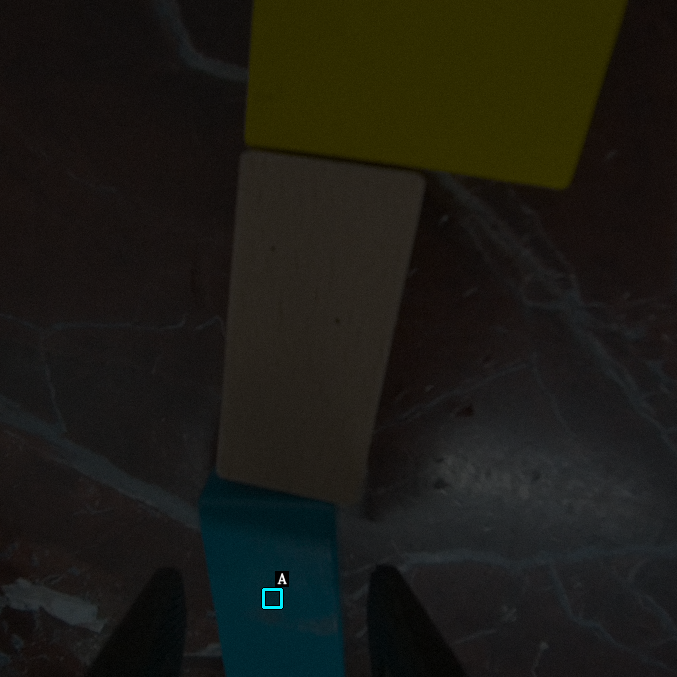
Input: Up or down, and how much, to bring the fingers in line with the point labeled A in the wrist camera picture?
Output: Down: 0.006 m.
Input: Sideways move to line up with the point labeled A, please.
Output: Left: 0.001 m.
